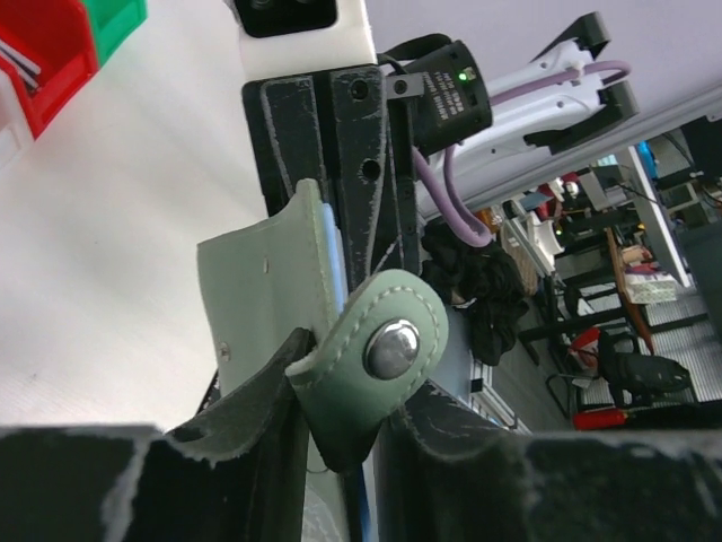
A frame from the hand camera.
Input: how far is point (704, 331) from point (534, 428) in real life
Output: 175.6 cm
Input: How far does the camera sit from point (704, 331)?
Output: 398.5 cm
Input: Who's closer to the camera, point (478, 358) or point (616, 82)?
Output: point (616, 82)
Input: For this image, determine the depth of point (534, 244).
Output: 157.7 cm
